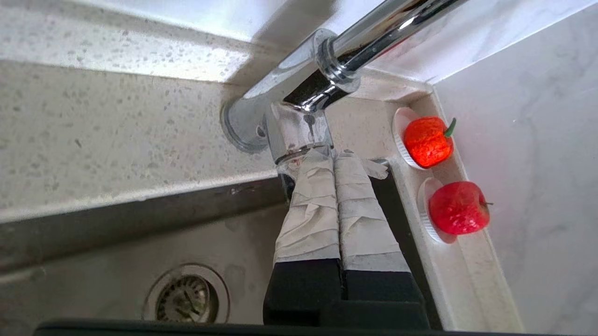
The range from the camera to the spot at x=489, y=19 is 33.8 cm.
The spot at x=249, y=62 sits 24.7 cm from the camera.
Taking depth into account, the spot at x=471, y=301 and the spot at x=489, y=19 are 39.0 cm apart.
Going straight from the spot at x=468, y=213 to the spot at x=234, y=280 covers 34.5 cm.
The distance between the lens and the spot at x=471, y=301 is 45.8 cm.
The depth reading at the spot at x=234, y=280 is 44.6 cm.
